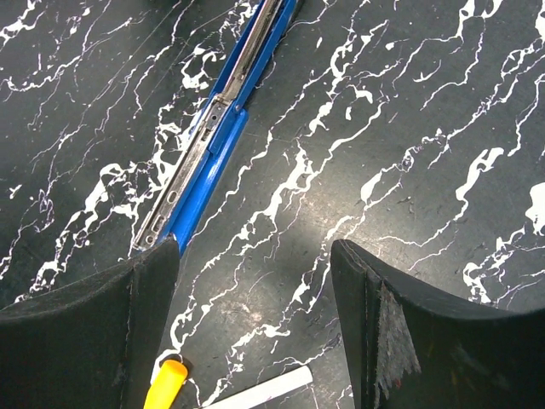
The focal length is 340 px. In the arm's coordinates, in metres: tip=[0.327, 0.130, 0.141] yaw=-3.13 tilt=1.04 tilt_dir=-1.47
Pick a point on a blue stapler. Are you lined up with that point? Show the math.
Blue stapler: at (179, 208)
Going straight down, the gripper lands at: (282, 251)
Gap right in the picture ~ -0.080 m
Gap up in the picture ~ 0.034 m
Picture right, in the arm's axes = (cos(yaw), sin(yaw)) = (cos(-3.13), sin(-3.13)) = (-1.000, -0.012)
Picture up, in the arm's axes = (-sin(yaw), cos(yaw)) = (0.012, -1.000)
Move = gap right * picture right + gap up * picture up = -0.080 * (-1.000, -0.012) + 0.034 * (0.012, -1.000) = (0.080, -0.033) m
Target = tip + move = (0.327, 0.130) + (0.080, -0.033) = (0.407, 0.097) m
Length of the move = sqrt(0.080**2 + (-0.033)**2) = 0.087 m
Lined up (within 0.02 m)? 0.087 >= 0.02, so no
